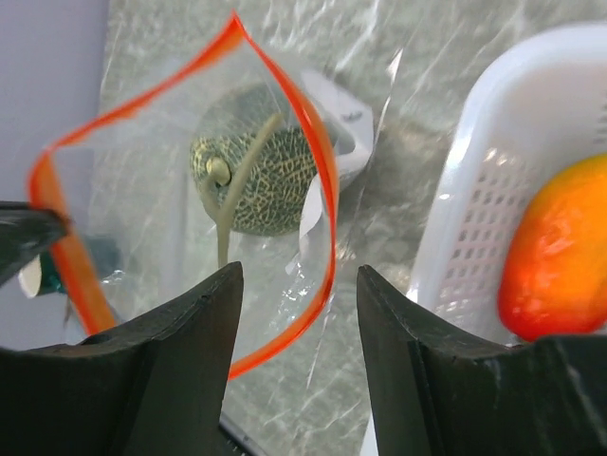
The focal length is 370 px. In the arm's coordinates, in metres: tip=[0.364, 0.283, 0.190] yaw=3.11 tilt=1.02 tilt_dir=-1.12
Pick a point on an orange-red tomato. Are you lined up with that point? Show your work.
Orange-red tomato: pixel (553, 290)
Where the gripper would land if lowered straight down: (442, 246)
Offset right in the picture ≈ 0.078 m
Offset up in the picture ≈ -0.016 m
Picture right, in the arm's axes = (cos(yaw), sin(yaw)) = (cos(3.11), sin(3.11)) = (-1.000, 0.032)
Picture up, in the arm's axes = (-sin(yaw), cos(yaw)) = (-0.032, -1.000)
Move = offset right × picture right + offset up × picture up = 0.078 × (-1.000, 0.032) + (-0.016) × (-0.032, -1.000) = (-0.077, 0.018) m
Goal = tip + move = (0.364, 0.283) + (-0.077, 0.018) = (0.287, 0.301) m
Distance to move = √((-0.077)² + 0.018²) = 0.079 m
Lined up (within 0.02 m)? 0.079 ≥ 0.02, so no
